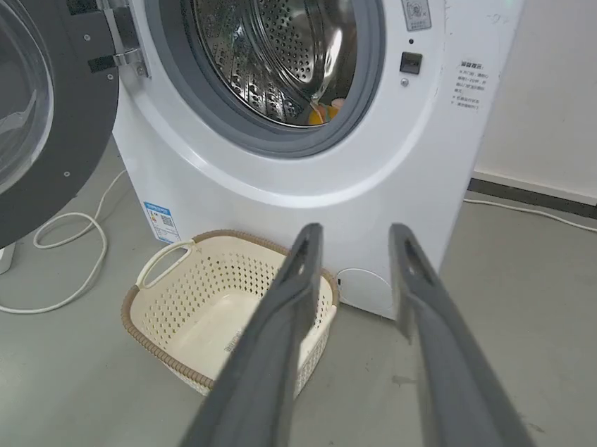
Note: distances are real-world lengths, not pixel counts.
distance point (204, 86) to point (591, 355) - 84.7cm
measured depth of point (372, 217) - 50.5cm
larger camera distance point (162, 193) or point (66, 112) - point (162, 193)
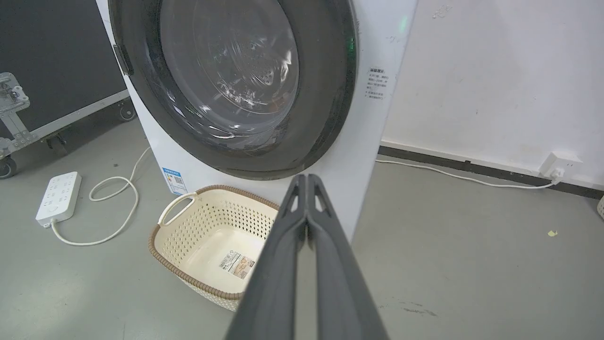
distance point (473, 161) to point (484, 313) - 58.2cm
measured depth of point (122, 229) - 69.9cm
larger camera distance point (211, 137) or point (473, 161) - point (473, 161)
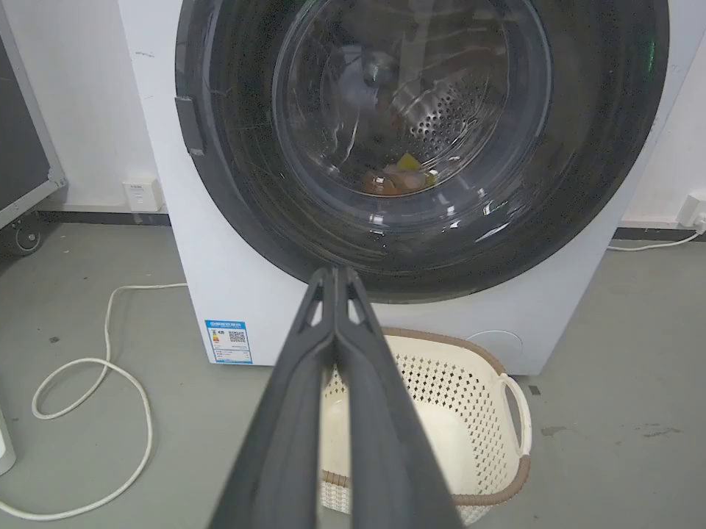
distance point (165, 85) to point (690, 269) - 134.2cm
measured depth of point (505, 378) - 51.2cm
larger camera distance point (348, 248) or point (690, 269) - point (690, 269)
